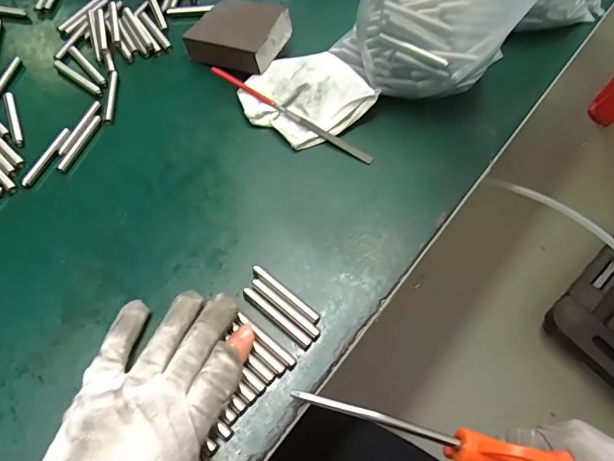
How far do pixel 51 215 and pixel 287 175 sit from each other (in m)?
0.184

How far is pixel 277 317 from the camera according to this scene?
0.292m

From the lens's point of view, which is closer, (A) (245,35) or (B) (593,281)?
(A) (245,35)

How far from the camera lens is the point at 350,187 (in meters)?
0.351

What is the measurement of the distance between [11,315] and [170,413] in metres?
0.142

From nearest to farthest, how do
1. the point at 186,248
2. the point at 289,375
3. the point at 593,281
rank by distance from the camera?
the point at 289,375 < the point at 186,248 < the point at 593,281

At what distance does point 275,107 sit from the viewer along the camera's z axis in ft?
1.237

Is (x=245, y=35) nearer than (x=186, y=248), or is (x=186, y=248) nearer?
(x=186, y=248)

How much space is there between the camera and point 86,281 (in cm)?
30.7

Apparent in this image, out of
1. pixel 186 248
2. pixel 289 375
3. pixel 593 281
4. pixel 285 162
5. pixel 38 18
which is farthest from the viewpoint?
pixel 593 281

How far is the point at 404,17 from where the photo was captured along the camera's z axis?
0.337 meters

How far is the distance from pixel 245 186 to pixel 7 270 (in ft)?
0.591

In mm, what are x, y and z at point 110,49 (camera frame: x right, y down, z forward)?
(-186, -171, 411)

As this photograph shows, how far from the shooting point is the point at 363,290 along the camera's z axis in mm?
308

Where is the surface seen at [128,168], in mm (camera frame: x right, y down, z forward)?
(-147, -51, 357)

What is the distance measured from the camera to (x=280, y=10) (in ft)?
1.305

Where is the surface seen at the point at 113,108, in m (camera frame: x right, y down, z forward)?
(-0.169, -0.107, 0.379)

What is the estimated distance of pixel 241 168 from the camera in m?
0.358

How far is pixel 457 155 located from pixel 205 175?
0.709 ft

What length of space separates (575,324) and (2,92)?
3.796 feet

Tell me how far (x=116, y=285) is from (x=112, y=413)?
0.099 m

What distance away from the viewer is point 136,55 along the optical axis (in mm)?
415

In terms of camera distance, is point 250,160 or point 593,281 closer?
point 250,160
